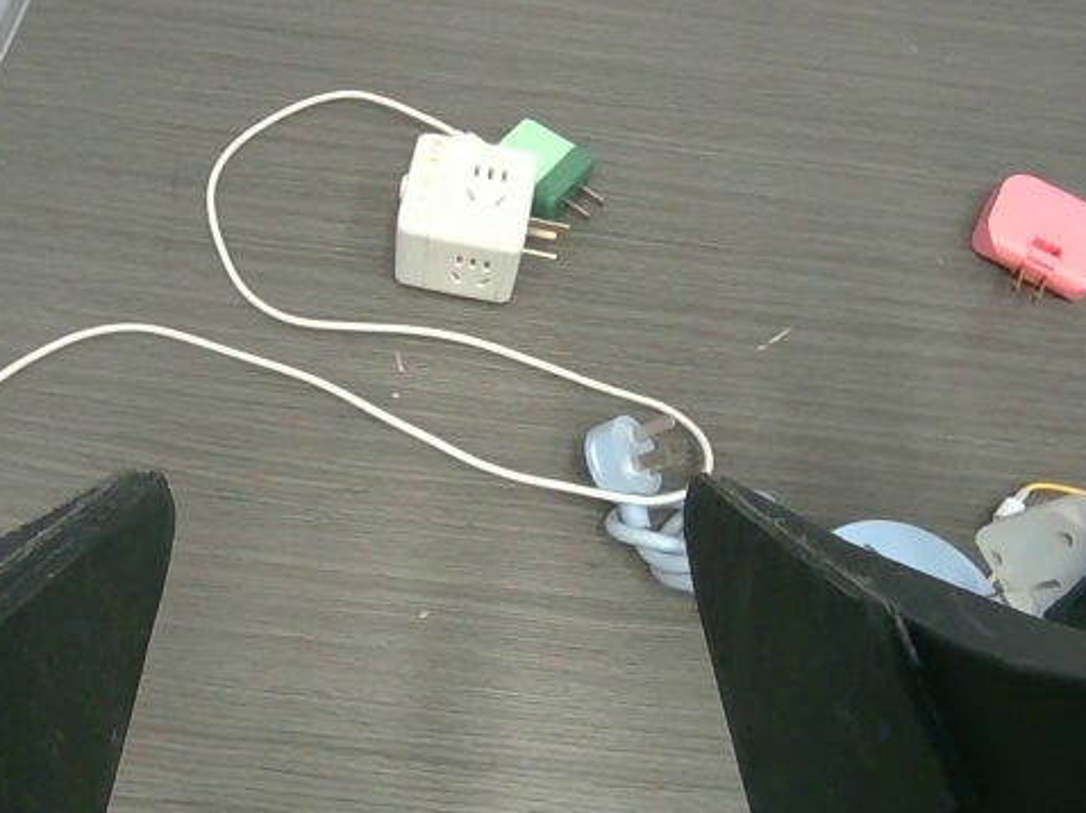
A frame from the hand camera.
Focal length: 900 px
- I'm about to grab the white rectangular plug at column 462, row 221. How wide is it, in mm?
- I'd estimate 57 millimetres.
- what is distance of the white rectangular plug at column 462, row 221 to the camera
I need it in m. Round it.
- Approximately 0.39 metres.
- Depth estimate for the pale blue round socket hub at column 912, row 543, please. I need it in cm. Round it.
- Around 36 centimetres.
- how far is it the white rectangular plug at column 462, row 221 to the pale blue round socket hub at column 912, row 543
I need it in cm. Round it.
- Close to 23 centimetres.
